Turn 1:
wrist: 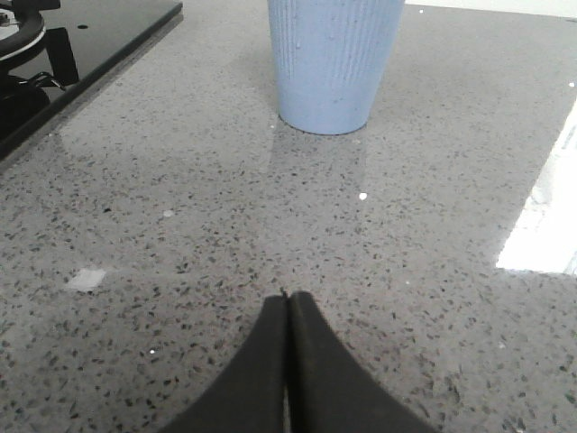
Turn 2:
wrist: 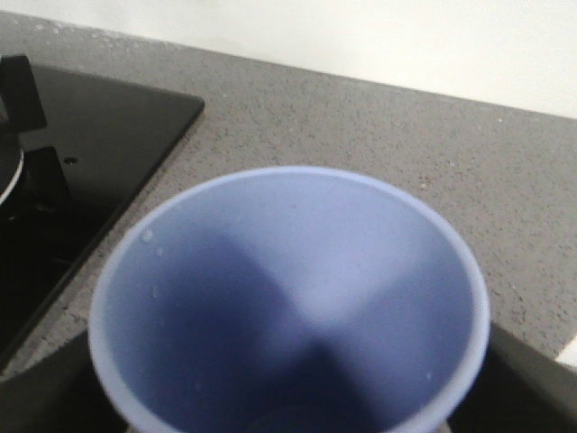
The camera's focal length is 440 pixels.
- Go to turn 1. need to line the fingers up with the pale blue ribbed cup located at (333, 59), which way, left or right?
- right
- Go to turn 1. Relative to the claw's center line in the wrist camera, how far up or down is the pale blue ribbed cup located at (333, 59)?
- up: 6.2 centimetres
